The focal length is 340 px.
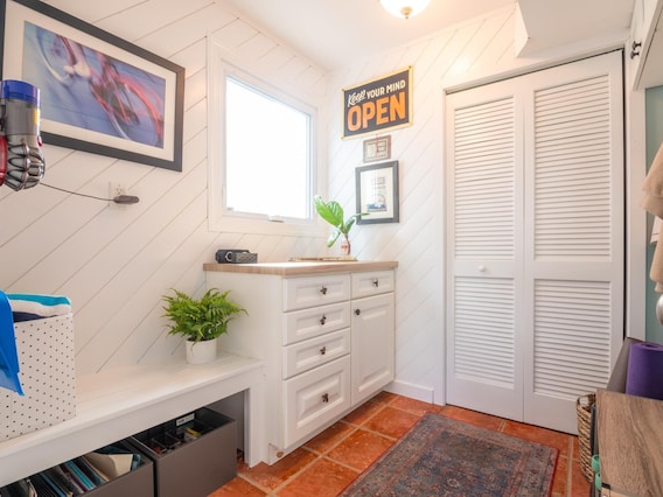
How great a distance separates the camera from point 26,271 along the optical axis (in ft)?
4.47

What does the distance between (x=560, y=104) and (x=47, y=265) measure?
2.63 metres

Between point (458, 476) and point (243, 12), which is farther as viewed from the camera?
point (243, 12)

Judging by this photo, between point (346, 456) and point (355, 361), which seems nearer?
point (346, 456)

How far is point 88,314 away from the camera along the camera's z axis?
59.5 inches

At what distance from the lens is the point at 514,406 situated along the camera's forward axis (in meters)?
2.00

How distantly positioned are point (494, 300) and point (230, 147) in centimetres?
188

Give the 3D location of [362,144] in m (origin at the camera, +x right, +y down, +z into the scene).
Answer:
(0.24, -0.79, 2.59)

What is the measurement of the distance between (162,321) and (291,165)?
1415 mm

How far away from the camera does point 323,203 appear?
248 cm

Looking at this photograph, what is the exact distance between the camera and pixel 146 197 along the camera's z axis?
1.70 m

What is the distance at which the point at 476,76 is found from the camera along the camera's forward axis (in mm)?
2101

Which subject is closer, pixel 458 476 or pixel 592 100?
pixel 458 476

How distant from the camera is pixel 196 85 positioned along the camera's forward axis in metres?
1.91

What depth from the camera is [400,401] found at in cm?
228

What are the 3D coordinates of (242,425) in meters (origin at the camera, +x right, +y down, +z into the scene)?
(-0.44, 0.87, 1.70)

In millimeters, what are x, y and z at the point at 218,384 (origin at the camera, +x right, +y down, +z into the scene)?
(-481, 584, 1488)

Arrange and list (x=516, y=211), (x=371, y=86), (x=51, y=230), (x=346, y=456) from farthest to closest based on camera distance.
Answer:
(x=371, y=86)
(x=516, y=211)
(x=346, y=456)
(x=51, y=230)

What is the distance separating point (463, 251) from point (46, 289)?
2.15m

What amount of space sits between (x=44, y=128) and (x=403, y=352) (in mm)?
2260

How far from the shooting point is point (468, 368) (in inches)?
85.5

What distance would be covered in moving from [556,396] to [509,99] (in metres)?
1.75

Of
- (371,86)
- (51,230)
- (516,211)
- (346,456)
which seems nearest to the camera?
(51,230)
